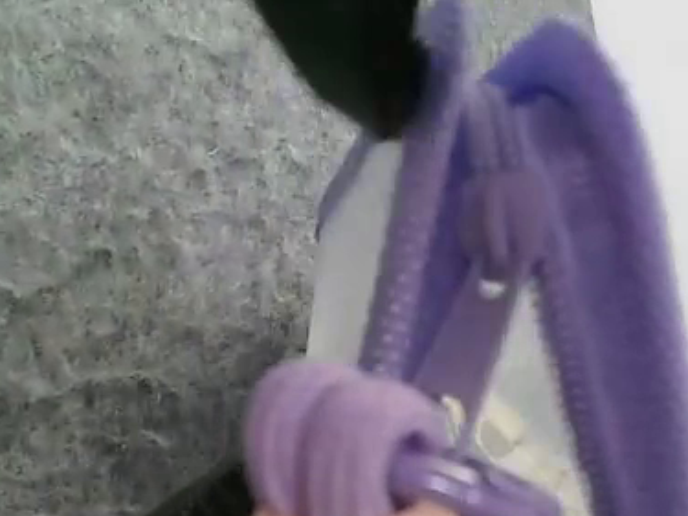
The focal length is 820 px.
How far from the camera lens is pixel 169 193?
27.0 centimetres

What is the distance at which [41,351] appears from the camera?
8.99 inches

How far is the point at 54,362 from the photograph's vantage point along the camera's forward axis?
0.230 meters

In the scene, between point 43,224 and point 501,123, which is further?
point 43,224

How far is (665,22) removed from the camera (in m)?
0.511

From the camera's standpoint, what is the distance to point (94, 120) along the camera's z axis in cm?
25.7

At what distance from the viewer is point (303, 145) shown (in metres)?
0.318

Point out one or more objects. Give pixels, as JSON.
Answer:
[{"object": "zip slider", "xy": [492, 223]}, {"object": "purple cord", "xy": [318, 452]}]

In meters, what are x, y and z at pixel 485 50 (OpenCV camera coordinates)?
(0.073, -0.106, 0.429)

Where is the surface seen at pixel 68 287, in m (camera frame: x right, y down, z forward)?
(-0.077, 0.008, 0.238)

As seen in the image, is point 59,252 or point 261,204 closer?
point 59,252

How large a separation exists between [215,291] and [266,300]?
0.021 m

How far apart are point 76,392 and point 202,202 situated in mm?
77

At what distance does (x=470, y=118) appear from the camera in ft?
0.355

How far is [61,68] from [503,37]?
265 millimetres

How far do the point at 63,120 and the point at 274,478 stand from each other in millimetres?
187

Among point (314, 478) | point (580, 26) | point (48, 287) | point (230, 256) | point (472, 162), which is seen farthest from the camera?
point (580, 26)

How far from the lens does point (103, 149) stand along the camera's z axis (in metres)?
0.256
